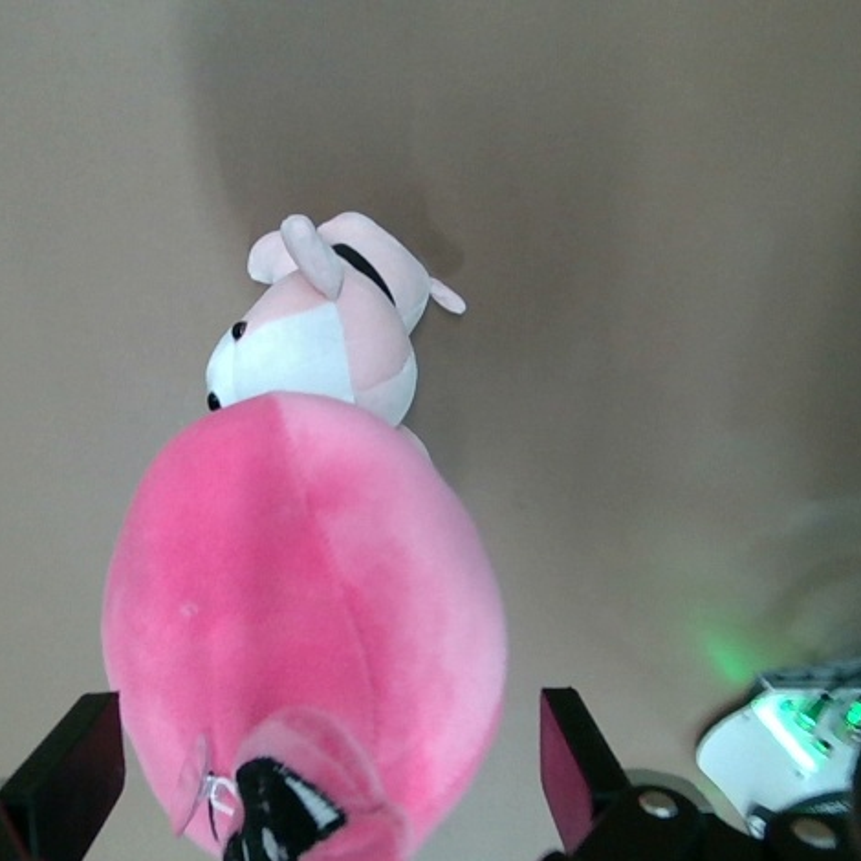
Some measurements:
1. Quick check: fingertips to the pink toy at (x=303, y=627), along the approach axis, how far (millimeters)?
9 mm
